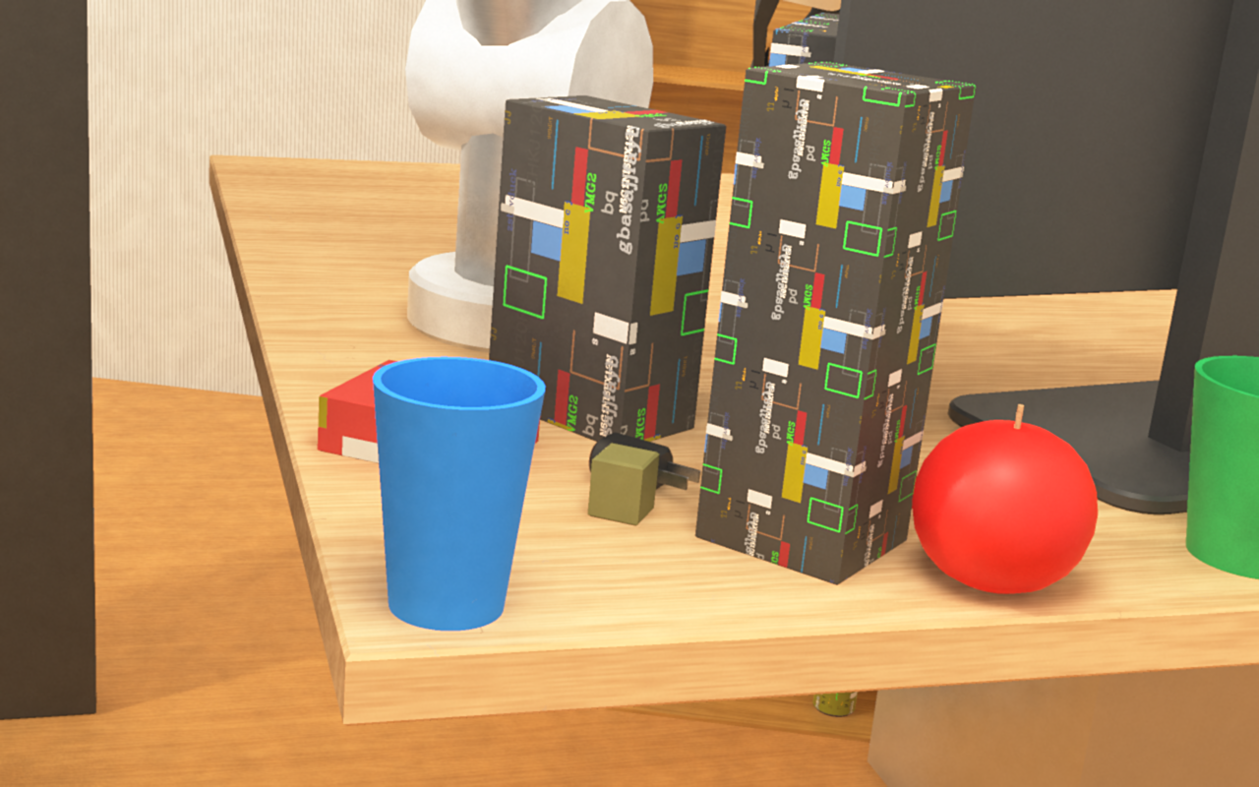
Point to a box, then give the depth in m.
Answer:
(830,312), 0.667 m

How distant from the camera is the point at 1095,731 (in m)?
1.827

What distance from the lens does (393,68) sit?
346.7 centimetres

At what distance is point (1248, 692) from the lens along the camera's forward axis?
6.153 ft

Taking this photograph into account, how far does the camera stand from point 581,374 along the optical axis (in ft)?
2.757

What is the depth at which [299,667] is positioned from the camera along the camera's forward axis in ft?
8.209

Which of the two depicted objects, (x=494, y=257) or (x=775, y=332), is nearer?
(x=775, y=332)

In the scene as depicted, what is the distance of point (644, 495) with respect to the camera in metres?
0.738

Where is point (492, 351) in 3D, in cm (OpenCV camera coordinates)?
(-7.5, -2.3, 88.3)

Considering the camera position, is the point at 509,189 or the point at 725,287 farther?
the point at 509,189

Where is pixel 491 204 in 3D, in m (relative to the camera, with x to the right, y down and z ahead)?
(-0.084, -0.115, 0.980)

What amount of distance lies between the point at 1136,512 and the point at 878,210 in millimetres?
265

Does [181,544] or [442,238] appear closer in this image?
[442,238]

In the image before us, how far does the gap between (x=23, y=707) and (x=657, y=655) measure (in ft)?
6.211

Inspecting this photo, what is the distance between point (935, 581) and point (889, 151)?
0.194 meters

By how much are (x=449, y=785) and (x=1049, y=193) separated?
1.610 m

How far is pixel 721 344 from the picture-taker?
2.300 feet

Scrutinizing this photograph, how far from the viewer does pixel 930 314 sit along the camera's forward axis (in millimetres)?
705
